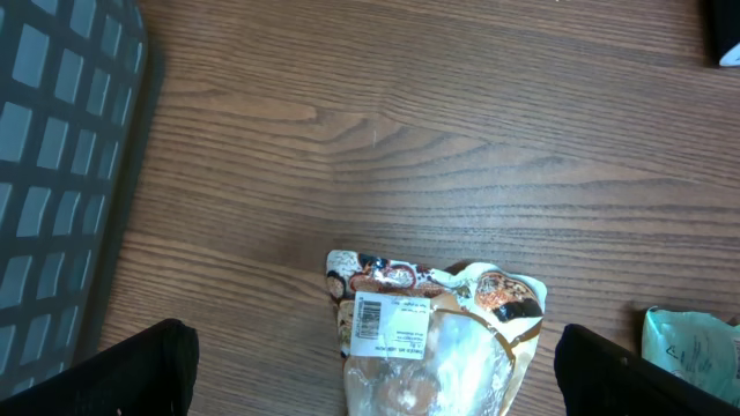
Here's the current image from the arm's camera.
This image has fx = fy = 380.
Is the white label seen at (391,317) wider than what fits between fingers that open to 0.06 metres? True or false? false
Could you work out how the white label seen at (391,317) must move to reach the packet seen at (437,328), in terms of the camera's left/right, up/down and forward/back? right by 0.031 metres, down by 0.010 metres, forward by 0.007 metres
